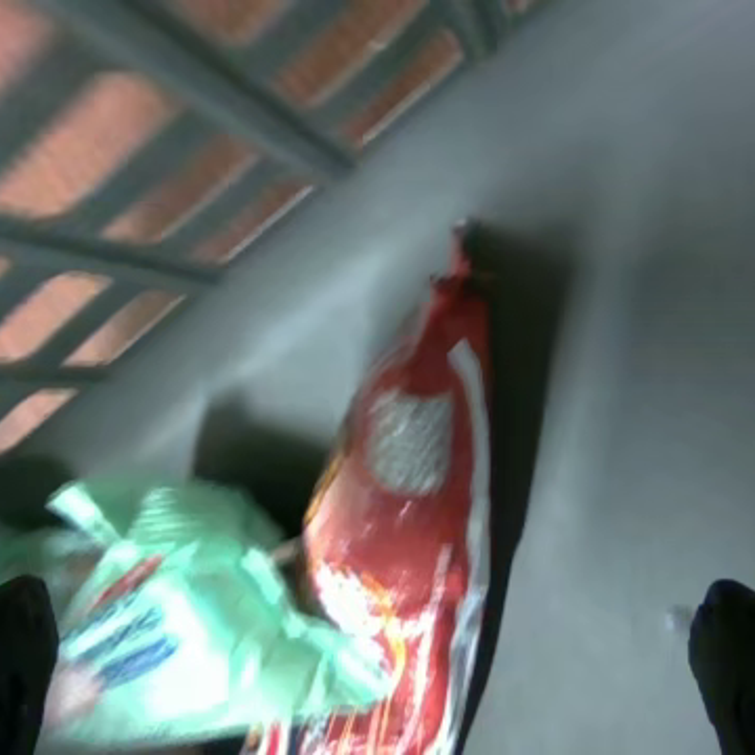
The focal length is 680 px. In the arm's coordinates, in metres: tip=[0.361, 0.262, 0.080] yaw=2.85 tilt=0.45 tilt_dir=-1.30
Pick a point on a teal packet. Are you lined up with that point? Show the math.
Teal packet: pixel (198, 659)
Where the gripper would land: (410, 542)
Gap right in the image ~ -0.039 m
Gap up in the image ~ -0.023 m
Image right, in the arm's axes = (cos(yaw), sin(yaw)) = (cos(2.85), sin(2.85)) = (-0.958, 0.287)
Image up, in the arm's axes = (-sin(yaw), cos(yaw)) = (-0.287, -0.958)
Move = gap right * image right + gap up * image up = -0.039 * (-0.958, 0.287) + (-0.023) * (-0.287, -0.958) = (0.044, 0.011) m
Target = tip + move = (0.361, 0.262) + (0.044, 0.011) = (0.405, 0.273) m
Distance to move = sqrt(0.044**2 + 0.011**2) = 0.045 m
Lined up (within 0.02 m)? 0.045 >= 0.02, so no
